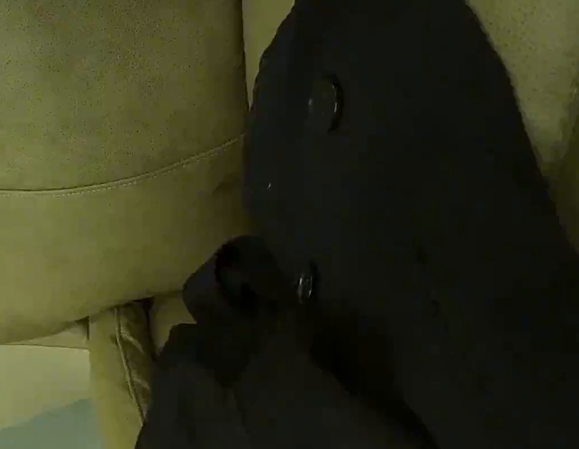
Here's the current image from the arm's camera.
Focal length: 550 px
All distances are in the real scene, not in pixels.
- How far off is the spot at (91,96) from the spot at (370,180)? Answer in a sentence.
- The 3D distance between the spot at (370,180) and the spot at (91,96) comes to 10.0 in.
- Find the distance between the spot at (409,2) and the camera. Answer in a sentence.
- From the lens, the spot at (409,2) is about 8.3 in away.
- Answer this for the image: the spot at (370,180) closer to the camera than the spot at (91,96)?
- yes
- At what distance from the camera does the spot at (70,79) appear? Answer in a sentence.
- The image puts the spot at (70,79) at a depth of 15.2 in.
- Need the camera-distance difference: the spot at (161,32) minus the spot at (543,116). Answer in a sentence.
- Behind the spot at (543,116), at a greater camera distance, sits the spot at (161,32), by 7.9 in.
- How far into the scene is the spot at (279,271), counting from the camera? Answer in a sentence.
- Along the camera's viewing axis, the spot at (279,271) is 13.4 in out.
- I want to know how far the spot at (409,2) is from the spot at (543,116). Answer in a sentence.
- distance from the spot at (409,2) to the spot at (543,116) is roughly 2.5 in
